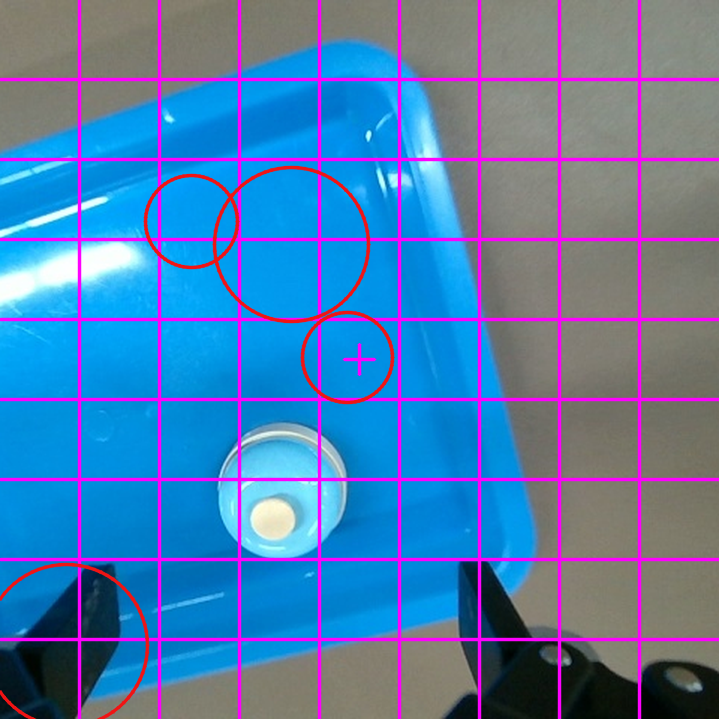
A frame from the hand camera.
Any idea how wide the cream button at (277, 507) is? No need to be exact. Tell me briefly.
Probably around 2cm.
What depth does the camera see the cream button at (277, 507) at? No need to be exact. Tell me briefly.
26cm.
